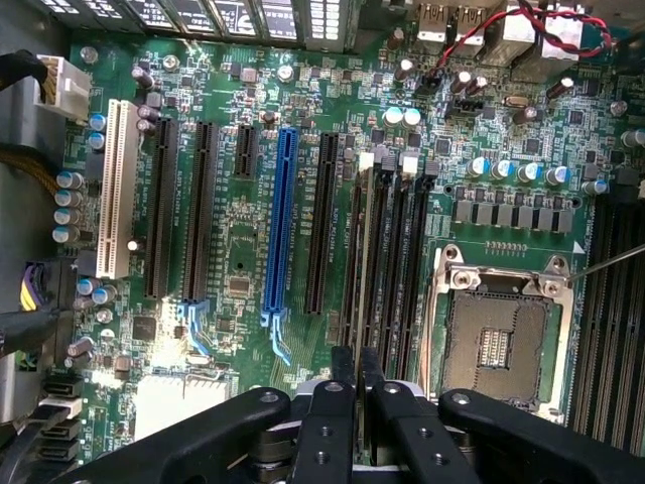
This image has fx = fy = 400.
### how far away is the surface at <162, 389> from the camera in this shot
Answer in a sentence.
The estimated depth of the surface at <162, 389> from the camera is 7.6 inches.

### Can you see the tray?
No.

### Give a pixel on the CPU socket, and its distance along the optical axis in inches.
<499, 338>, 8.0 inches

